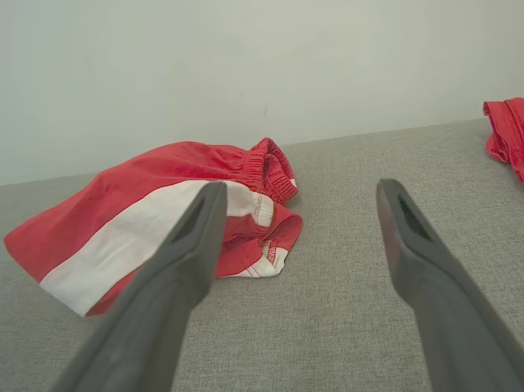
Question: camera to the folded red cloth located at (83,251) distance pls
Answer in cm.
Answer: 25 centimeters

